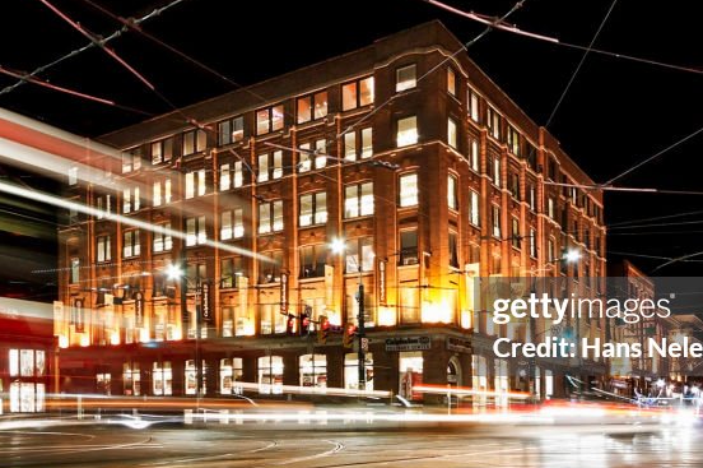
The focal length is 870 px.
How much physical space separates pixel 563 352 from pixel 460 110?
2023 cm

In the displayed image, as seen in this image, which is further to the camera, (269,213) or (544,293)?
(544,293)

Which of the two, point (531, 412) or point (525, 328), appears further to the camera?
point (525, 328)

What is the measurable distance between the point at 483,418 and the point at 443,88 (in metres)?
18.1

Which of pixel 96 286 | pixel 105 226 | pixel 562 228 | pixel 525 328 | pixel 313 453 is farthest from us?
pixel 562 228

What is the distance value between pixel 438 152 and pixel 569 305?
93.8 ft

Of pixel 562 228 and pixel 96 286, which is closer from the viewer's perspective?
pixel 96 286

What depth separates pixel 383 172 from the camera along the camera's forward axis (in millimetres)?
48952

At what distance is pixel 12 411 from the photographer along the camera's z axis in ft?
47.1

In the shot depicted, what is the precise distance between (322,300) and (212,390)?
11.7 metres

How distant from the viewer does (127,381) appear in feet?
191

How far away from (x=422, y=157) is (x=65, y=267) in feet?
122

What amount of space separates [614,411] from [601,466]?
41580mm

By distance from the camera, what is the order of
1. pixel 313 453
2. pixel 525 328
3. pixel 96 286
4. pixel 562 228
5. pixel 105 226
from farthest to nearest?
pixel 562 228 → pixel 525 328 → pixel 96 286 → pixel 313 453 → pixel 105 226

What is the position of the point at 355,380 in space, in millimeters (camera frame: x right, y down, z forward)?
(255, 8169, 49160)

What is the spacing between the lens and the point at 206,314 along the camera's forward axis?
55.5m

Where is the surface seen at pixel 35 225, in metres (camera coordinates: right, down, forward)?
(-3.84, -0.11, 10.49)

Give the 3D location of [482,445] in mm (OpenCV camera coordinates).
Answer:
(3162, 5097, 21341)

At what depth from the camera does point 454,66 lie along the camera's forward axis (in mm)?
49288

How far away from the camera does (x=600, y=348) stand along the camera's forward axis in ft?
247

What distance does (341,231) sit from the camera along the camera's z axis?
5024cm

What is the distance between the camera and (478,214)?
176ft

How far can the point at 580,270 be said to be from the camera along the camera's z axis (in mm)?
76646
